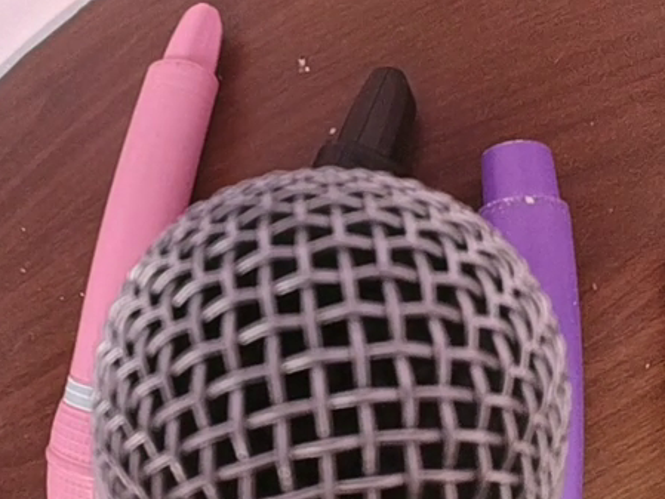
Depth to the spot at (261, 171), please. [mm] 203
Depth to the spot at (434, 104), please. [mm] 190
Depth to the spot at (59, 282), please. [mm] 222
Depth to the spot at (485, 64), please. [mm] 189
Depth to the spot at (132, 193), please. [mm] 182
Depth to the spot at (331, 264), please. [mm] 61
